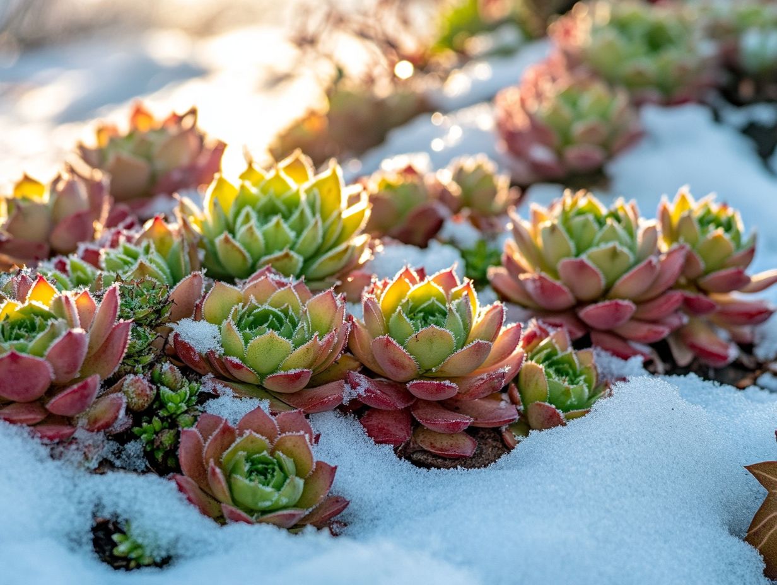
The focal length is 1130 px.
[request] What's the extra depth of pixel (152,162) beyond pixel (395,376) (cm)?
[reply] 14.9 centimetres.
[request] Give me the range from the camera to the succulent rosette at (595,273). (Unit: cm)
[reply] 50.3 centimetres.
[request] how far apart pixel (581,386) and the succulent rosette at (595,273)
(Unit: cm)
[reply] 6.5 centimetres.
